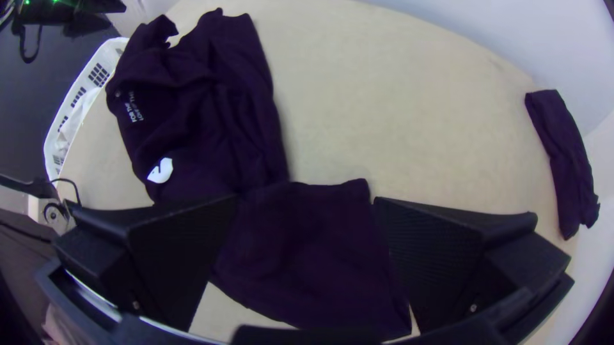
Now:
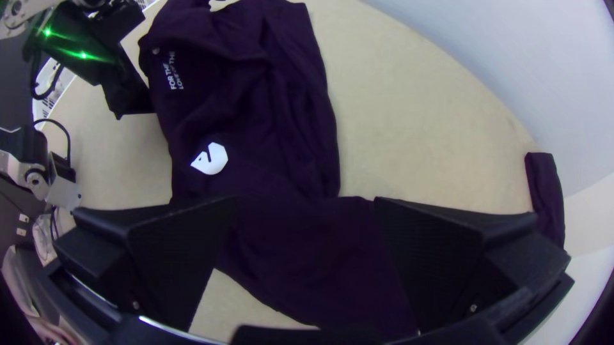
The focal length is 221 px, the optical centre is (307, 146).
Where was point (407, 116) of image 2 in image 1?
[360, 89]
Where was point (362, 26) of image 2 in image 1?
[307, 15]
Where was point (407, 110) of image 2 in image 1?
[360, 82]
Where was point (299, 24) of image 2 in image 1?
[242, 35]
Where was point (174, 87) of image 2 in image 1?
[135, 120]
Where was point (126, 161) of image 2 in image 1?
[122, 193]
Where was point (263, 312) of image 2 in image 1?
[240, 309]
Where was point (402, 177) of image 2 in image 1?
[362, 154]
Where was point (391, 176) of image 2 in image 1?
[349, 154]
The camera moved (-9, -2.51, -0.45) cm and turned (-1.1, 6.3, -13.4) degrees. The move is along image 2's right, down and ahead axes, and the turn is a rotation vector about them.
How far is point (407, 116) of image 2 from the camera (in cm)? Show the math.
In image 1: (360, 89)
Lens distortion: too large to triangulate
Depth ~ 30.3 cm
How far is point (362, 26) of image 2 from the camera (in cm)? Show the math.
In image 1: (307, 15)
Lens distortion: too large to triangulate
Depth ~ 37.7 cm
